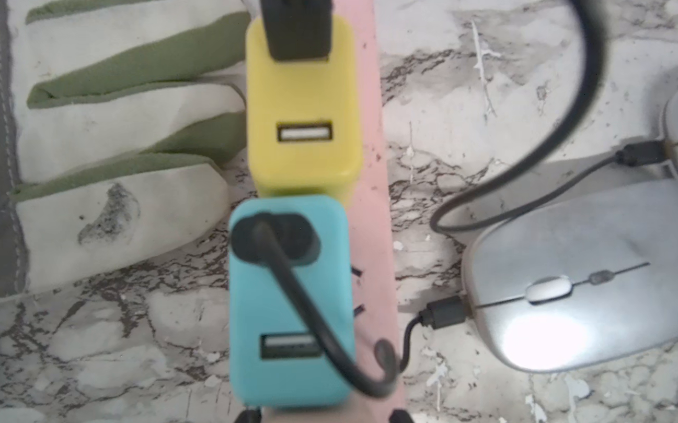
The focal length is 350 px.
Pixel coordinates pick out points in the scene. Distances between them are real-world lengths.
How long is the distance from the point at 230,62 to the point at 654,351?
0.707ft

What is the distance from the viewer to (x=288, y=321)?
70 millimetres

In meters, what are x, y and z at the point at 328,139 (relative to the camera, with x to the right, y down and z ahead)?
(-0.003, -0.015, 0.080)

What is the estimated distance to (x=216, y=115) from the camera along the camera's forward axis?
0.140m

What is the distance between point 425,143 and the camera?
16.3cm

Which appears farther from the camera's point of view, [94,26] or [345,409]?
[94,26]

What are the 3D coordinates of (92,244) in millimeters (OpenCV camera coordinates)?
(-96, 12, 130)

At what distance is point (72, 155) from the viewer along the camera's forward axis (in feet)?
0.443

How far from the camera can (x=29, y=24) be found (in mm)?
144

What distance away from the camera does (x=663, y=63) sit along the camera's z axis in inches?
7.34

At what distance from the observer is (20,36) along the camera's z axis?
0.143 metres

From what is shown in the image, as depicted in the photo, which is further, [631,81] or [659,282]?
[631,81]

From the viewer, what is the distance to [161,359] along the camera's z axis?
0.132m

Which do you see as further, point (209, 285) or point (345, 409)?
point (209, 285)

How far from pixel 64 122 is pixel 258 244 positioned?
0.408 feet

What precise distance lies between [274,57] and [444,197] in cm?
10.3

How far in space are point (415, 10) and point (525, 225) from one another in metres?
0.109
